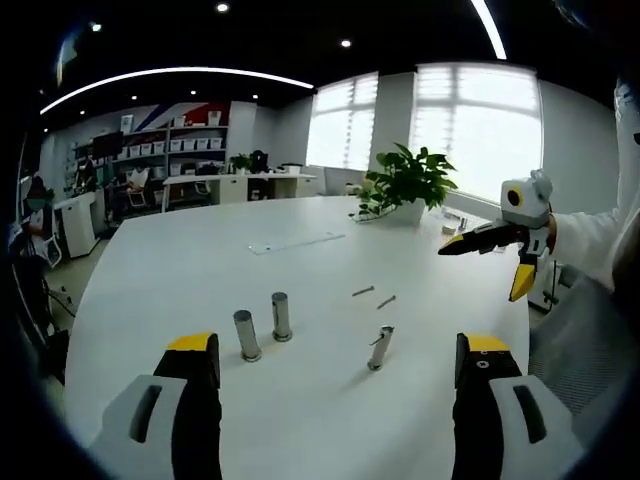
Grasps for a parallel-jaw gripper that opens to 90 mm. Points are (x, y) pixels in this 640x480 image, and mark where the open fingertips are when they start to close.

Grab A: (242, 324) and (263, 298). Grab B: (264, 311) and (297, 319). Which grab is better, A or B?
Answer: B

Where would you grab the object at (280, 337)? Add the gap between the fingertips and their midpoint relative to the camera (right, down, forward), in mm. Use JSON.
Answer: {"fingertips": [[255, 324], [304, 309]], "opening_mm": 66, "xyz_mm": [-64, 89, 240]}

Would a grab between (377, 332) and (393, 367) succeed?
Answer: Yes

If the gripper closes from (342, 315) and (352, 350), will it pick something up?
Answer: No

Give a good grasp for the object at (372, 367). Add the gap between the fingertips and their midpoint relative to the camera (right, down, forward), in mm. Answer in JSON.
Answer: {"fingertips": [[373, 337], [385, 363]], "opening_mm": 40, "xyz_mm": [49, 114, 204]}

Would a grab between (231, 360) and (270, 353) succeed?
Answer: No

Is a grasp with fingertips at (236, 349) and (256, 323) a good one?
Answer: Yes

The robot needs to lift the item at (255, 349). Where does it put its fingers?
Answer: [[228, 338], [264, 333]]

